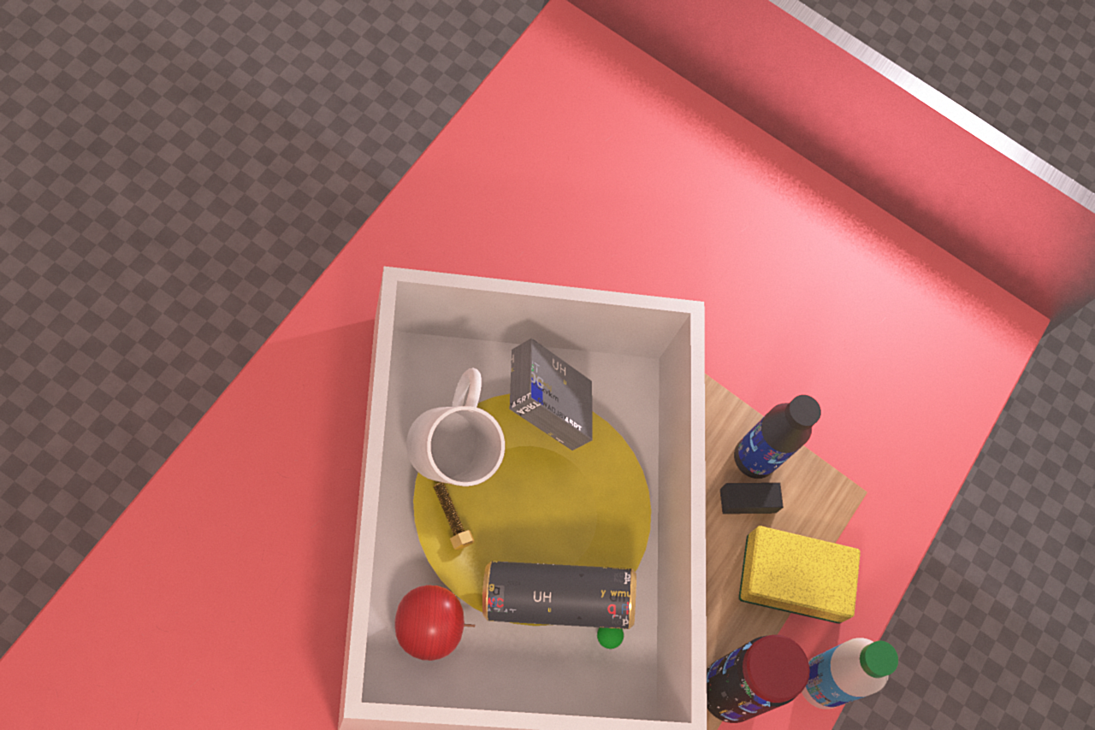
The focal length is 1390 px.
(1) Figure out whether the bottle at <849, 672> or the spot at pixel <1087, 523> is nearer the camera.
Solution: The bottle at <849, 672>.
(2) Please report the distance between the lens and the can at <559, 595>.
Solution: ~1.21 m.
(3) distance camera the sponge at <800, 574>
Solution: ~1.32 m.
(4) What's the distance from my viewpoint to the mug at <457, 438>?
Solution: ~1.30 m.
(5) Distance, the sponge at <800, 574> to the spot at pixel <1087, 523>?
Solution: ~1.07 m.
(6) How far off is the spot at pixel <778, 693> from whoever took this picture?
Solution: ~1.16 m.
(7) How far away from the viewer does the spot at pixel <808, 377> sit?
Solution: ~1.43 m.
